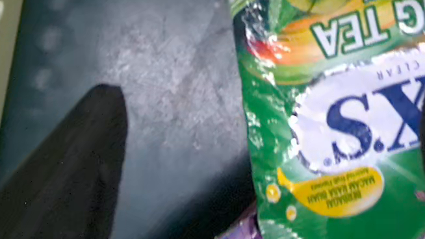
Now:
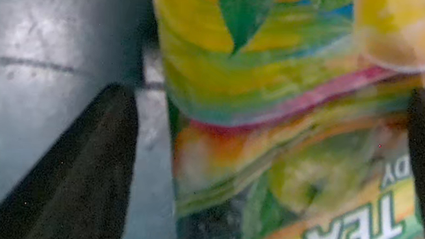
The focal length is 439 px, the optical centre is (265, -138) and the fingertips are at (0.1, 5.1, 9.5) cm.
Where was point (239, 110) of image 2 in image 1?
out of view
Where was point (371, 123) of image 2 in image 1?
out of view
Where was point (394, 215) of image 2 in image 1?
[379, 24]
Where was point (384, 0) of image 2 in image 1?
out of view
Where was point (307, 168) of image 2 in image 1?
out of view
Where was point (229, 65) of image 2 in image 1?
out of view
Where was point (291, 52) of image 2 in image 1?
out of view
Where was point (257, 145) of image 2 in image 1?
out of view
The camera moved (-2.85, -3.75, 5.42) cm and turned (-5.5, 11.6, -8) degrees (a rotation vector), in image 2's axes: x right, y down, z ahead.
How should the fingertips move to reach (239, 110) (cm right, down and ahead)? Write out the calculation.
Same point in image 1: out of view, so can't triangulate
Depth ≈ 8.4 cm
Right of the camera ≈ -0.5 cm
Down from the camera ≈ 4.5 cm
From the fingertips = (right, down, depth) − fingertips = (-0.5, 4.5, 8.4) − (0.1, 5.1, 9.5) = (-0.6, -0.6, -1.1) cm
Would the fingertips close on that exact spot? maybe
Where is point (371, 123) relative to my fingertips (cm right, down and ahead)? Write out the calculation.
Same point in image 1: out of view, so can't triangulate
Depth ≈ 9.2 cm
Right of the camera ≈ 2.2 cm
Down from the camera ≈ 5.1 cm
From the fingertips = (right, down, depth) − fingertips = (2.2, 5.1, 9.2) − (0.1, 5.1, 9.5) = (2.1, 0.0, -0.3) cm
Would the fingertips close on that exact spot? maybe
